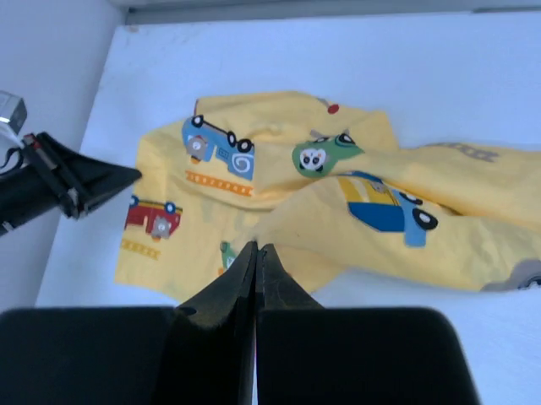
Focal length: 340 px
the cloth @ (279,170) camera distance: 36.4cm
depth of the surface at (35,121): 57.0cm
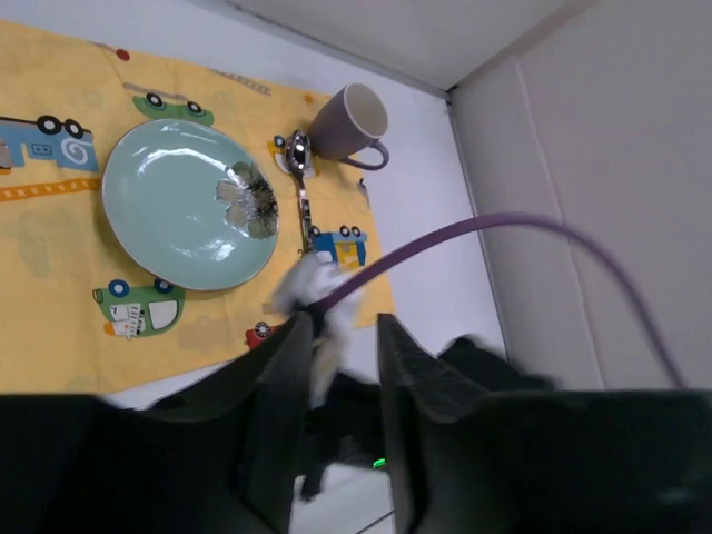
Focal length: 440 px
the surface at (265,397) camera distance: 7.9cm
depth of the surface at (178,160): 48.3cm
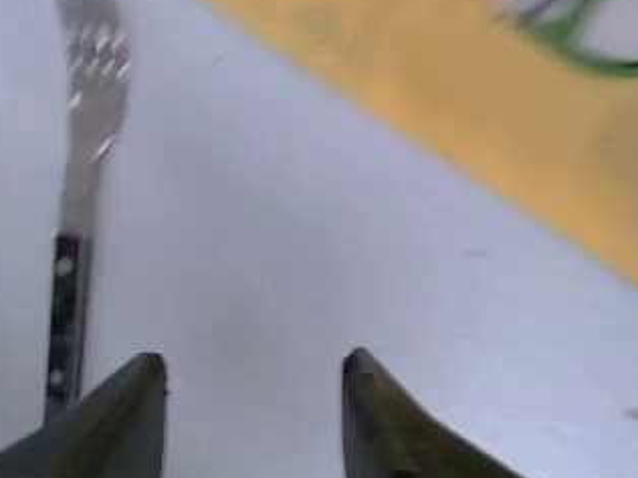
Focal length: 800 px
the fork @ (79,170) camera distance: 28.2cm
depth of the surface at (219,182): 27.0cm
